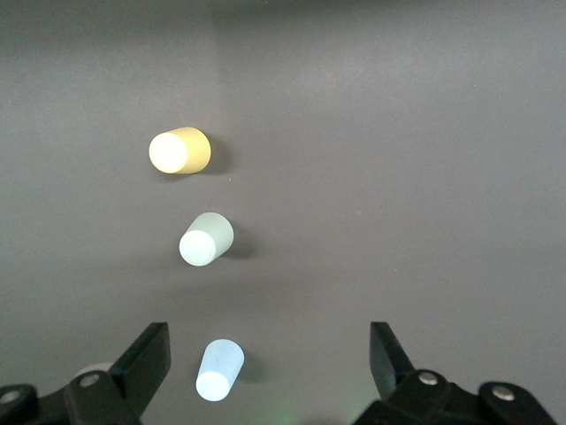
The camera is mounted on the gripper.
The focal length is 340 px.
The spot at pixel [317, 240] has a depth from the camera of 58.9 centimetres.
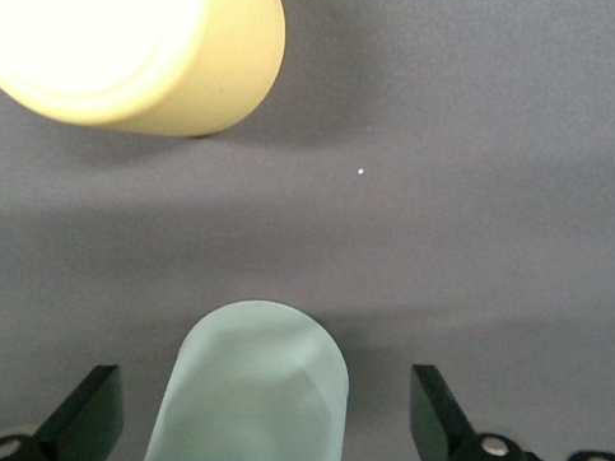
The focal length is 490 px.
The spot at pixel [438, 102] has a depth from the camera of 18.6 centimetres.
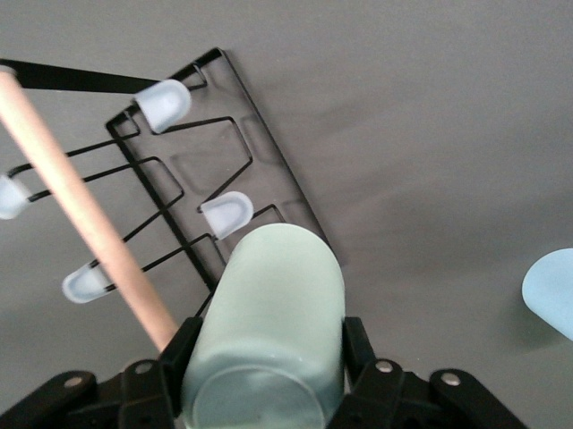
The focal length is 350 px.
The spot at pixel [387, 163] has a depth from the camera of 31.5 centimetres.
